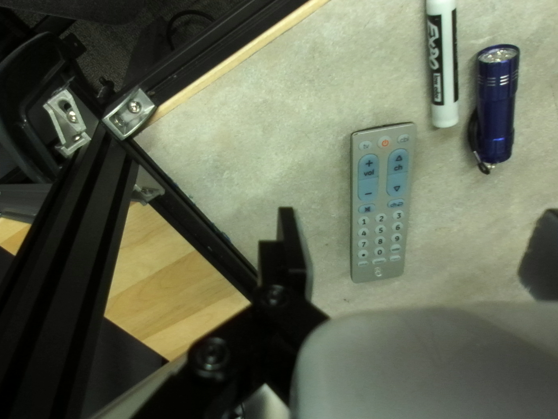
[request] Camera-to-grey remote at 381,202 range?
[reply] 34.3 cm.
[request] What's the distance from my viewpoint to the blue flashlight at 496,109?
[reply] 31.2 cm.
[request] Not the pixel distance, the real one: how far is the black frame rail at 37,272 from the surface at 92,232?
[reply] 4.4 cm.
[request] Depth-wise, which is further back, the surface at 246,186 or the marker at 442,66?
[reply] The surface at 246,186.
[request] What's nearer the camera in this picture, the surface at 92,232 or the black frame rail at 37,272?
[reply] The black frame rail at 37,272.
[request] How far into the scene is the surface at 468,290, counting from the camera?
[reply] 47.2 cm.
